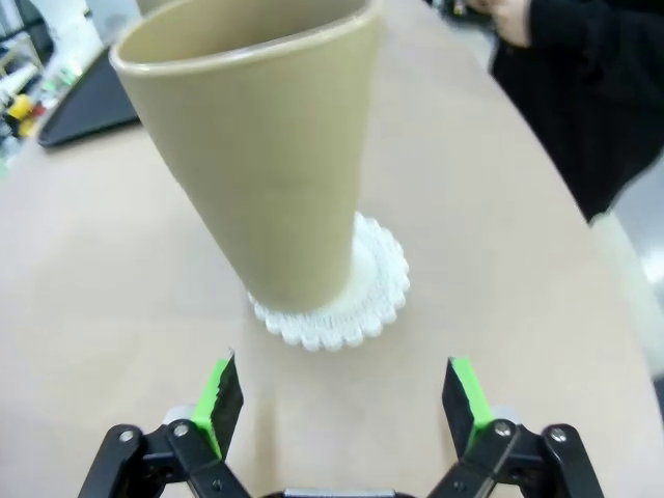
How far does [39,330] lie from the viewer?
0.708ft

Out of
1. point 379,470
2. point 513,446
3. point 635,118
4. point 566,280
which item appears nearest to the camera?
point 513,446

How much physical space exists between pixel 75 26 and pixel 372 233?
904 millimetres

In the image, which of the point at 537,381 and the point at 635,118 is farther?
the point at 635,118

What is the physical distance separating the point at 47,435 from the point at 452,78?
470 millimetres

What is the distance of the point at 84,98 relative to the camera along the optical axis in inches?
15.87

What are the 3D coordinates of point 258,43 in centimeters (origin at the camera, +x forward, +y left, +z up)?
(14.0, 3.2, 9.3)

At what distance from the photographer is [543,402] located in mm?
173

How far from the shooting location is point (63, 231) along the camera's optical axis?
0.877 ft

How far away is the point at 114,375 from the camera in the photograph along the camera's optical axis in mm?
197

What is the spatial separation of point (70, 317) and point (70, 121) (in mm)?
301

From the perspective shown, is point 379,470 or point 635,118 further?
point 635,118

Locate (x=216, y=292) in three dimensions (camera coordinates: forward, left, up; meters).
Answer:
(0.226, 0.073, -0.019)

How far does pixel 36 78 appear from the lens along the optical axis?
235.9 cm

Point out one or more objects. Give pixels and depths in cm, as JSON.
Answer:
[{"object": "cup", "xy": [265, 167], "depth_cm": 10.4}]

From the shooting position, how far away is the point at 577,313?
0.199 meters

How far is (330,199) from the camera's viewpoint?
0.441ft

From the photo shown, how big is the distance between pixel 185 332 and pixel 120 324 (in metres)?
0.050
